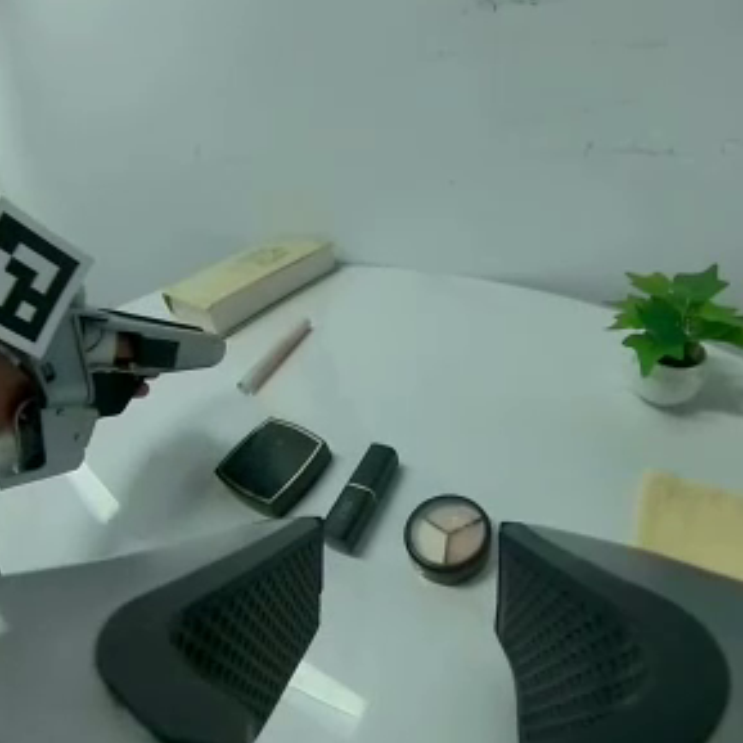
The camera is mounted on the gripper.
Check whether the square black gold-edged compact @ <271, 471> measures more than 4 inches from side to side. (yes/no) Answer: No.
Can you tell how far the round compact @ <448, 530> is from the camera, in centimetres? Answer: 21.0 centimetres.
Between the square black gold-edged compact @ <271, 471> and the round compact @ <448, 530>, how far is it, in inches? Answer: 5.1 inches.
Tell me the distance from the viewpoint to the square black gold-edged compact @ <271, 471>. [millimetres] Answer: 255 millimetres.
